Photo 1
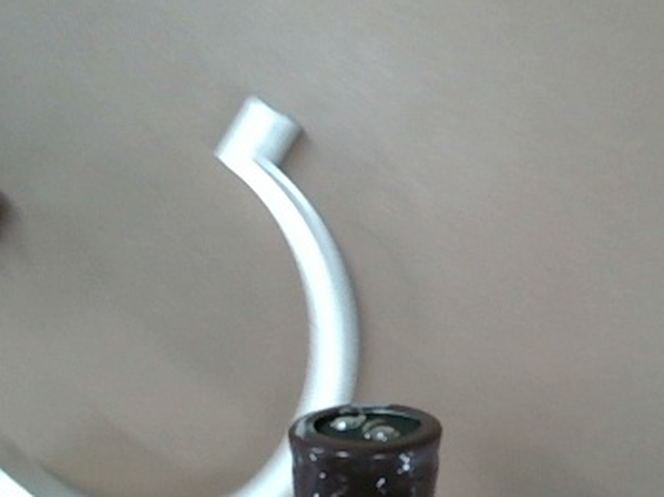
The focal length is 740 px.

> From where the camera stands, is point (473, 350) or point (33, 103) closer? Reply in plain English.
Point (473, 350) is closer.
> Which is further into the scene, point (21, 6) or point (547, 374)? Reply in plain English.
Point (21, 6), it's more distant.
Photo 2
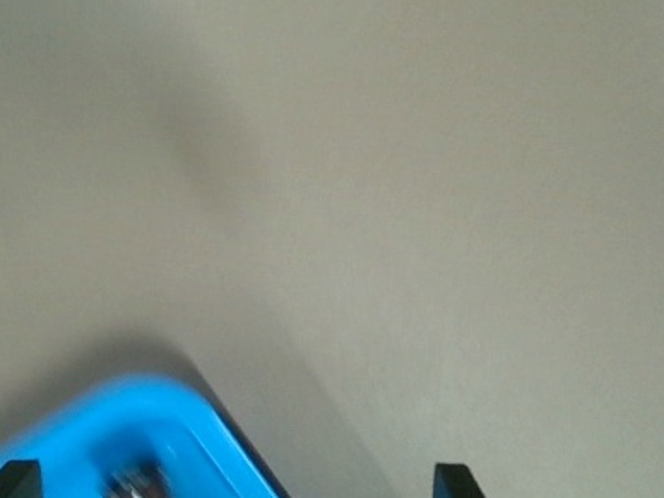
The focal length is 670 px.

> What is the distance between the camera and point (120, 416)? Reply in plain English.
Estimated at 27.1cm.
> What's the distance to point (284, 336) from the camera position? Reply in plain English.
30.9cm, roughly.
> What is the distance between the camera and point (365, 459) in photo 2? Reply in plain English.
It's 32.8cm away.
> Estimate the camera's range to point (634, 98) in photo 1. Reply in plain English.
Maybe 25.5cm.
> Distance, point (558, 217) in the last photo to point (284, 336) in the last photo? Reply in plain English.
roughly 14.1cm
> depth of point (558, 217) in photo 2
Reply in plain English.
Approximately 32.2cm.
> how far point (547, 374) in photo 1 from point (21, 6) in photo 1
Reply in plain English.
Close to 24.9cm.
